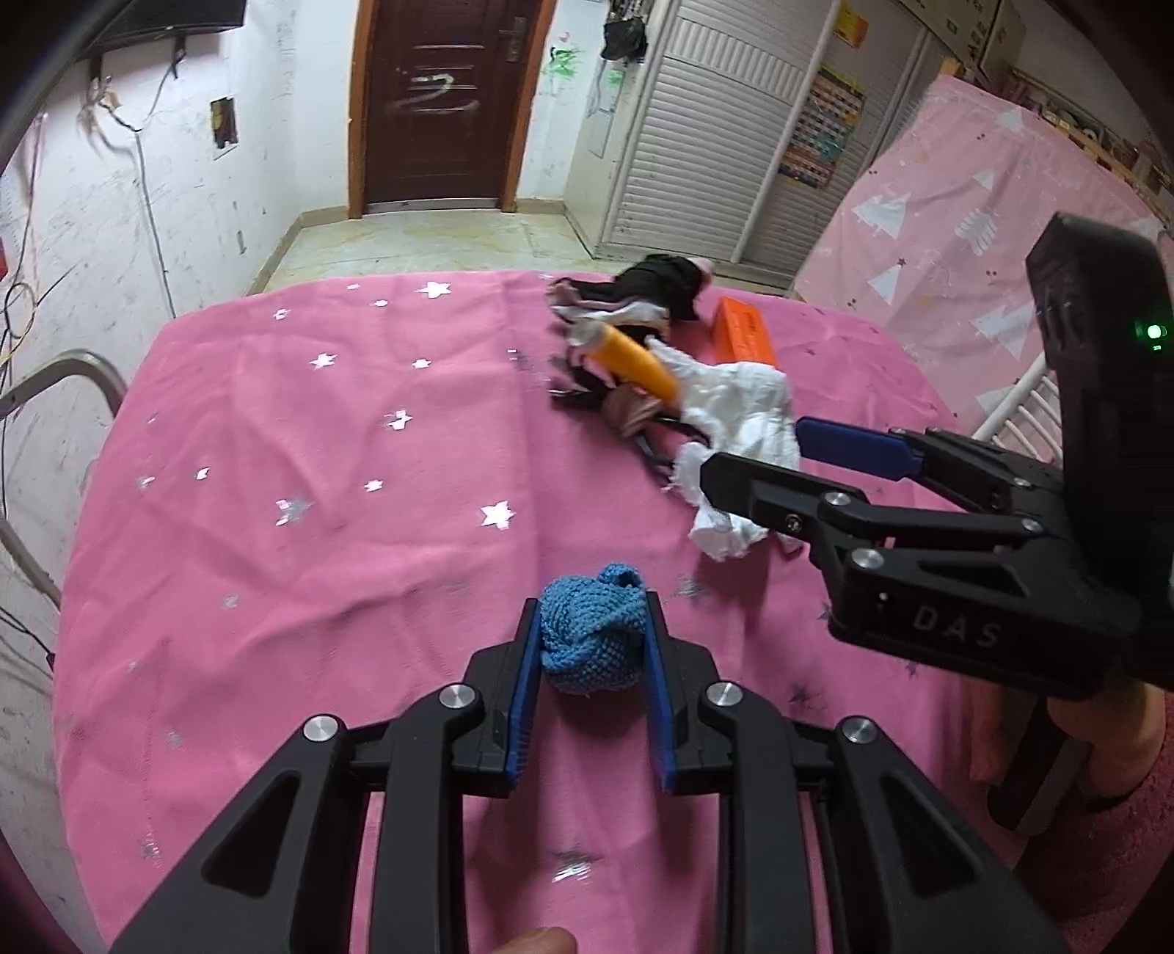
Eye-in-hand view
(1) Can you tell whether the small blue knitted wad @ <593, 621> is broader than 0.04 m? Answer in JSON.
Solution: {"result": false}
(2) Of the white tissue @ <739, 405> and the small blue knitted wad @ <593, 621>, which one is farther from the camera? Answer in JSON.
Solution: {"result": "white tissue"}
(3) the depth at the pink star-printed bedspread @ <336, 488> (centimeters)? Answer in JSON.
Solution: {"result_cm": 13.7}
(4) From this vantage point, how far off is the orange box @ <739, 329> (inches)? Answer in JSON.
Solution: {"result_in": 8.3}
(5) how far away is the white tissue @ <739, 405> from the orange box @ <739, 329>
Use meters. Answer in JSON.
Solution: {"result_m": 0.076}
